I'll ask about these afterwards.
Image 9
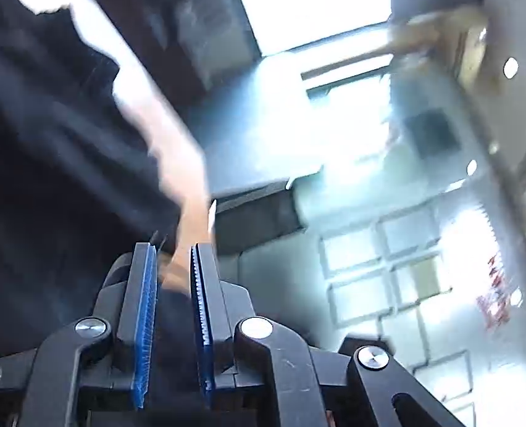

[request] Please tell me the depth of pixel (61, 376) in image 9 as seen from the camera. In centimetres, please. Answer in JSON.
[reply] {"answer_cm": 6.0}
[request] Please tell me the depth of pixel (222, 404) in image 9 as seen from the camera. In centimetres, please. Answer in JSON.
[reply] {"answer_cm": 7.7}
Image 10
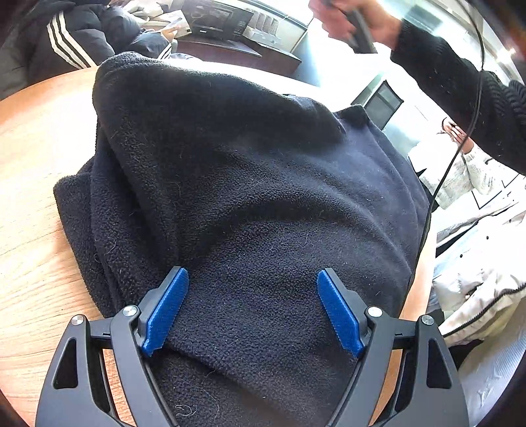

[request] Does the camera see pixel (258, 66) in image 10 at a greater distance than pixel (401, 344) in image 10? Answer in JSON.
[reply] {"answer": true}
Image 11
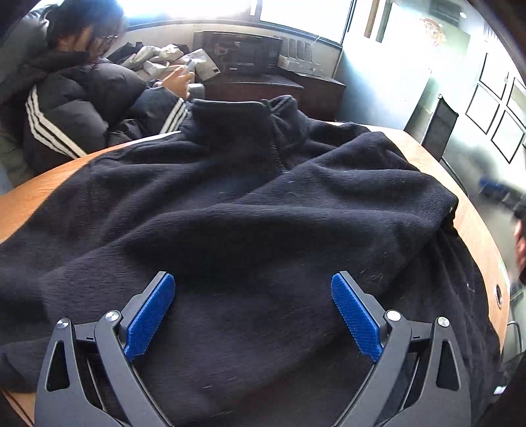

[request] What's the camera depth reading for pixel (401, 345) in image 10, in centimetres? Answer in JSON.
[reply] {"answer_cm": 5.6}
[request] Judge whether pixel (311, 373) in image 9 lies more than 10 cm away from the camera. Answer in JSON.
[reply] {"answer": false}
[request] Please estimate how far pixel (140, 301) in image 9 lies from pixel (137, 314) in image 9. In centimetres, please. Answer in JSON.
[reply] {"answer_cm": 0.5}
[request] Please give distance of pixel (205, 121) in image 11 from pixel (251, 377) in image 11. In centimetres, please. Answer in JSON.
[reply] {"answer_cm": 21.9}
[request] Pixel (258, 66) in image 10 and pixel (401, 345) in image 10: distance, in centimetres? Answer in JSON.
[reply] {"answer_cm": 171.9}
